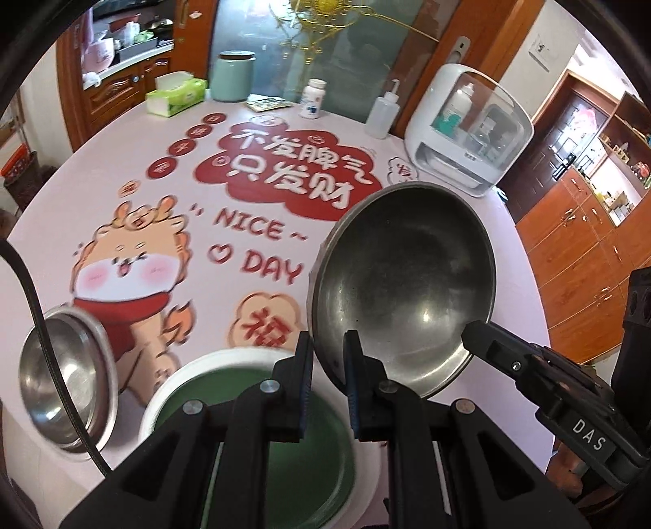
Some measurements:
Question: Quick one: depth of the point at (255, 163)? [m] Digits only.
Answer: 0.388

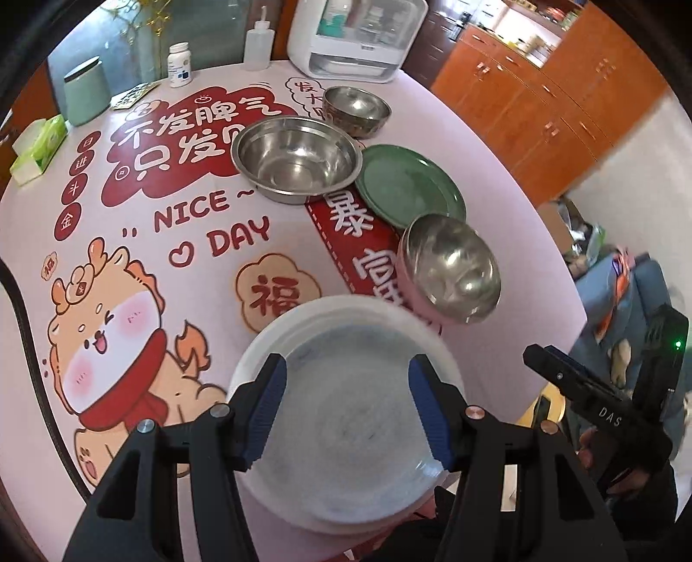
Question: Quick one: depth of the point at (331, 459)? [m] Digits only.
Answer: 0.207

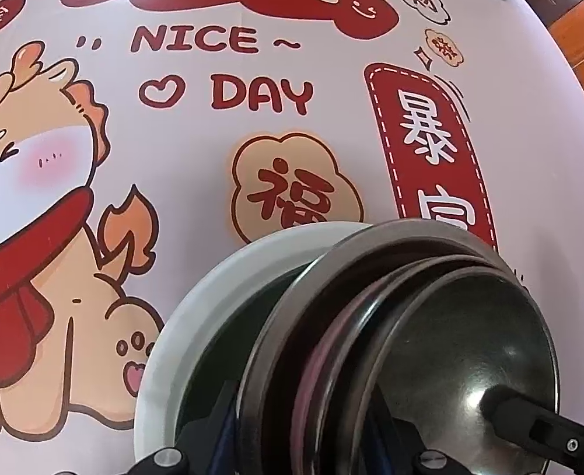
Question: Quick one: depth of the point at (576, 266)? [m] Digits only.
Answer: 0.292

